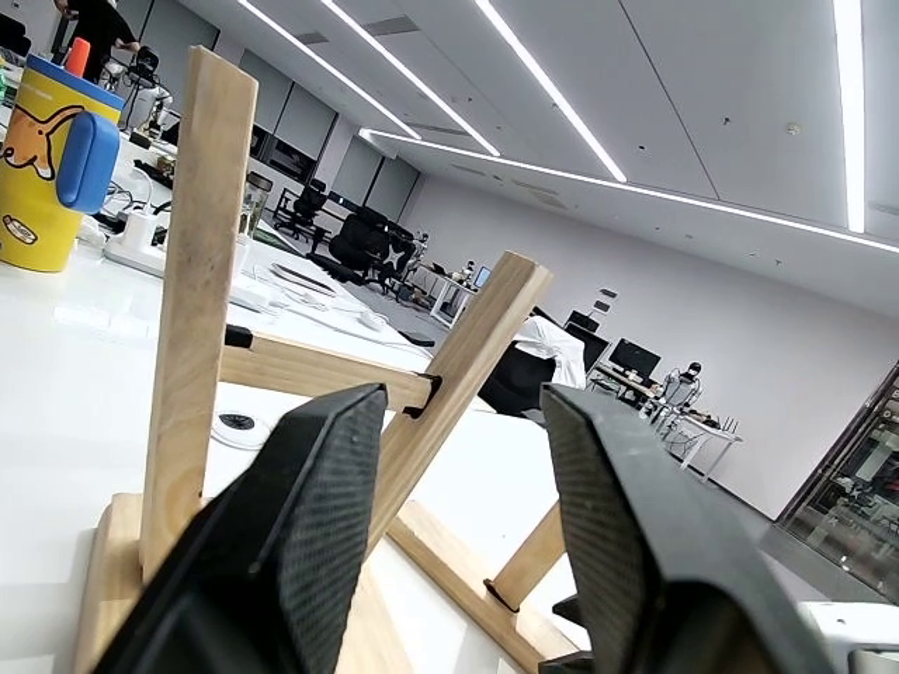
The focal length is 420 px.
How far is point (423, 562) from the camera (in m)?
0.316
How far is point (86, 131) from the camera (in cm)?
42.0
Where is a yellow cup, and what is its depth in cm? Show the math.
Location: (41, 177)
Endpoints: (29, 270), (87, 48)
Span in the image = √((87 − 29)² + (270 − 48)²) = 229 px
True span ≈ 23.9 cm
Distance = focal length × true span / span in the image = 420 × 23.9 / 229 = 43.8 cm
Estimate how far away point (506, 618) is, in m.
0.293
